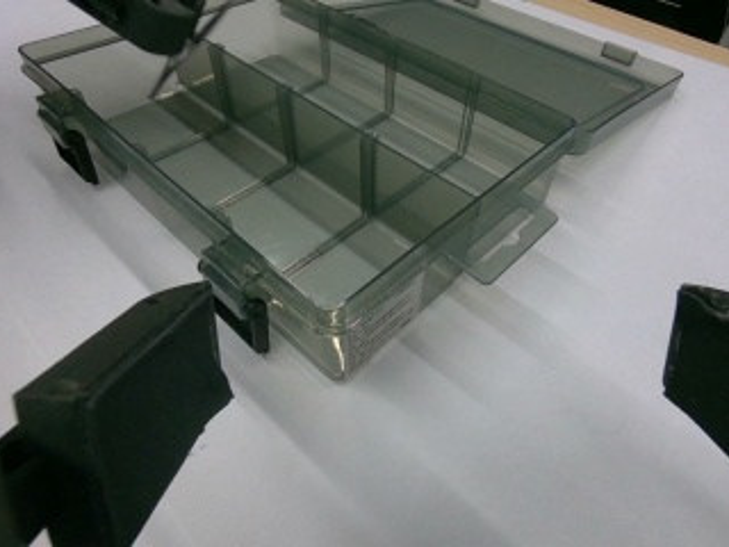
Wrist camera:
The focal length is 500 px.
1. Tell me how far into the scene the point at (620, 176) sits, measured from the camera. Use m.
0.227
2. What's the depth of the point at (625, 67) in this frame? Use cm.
28.8
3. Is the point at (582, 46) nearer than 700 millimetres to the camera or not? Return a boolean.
True
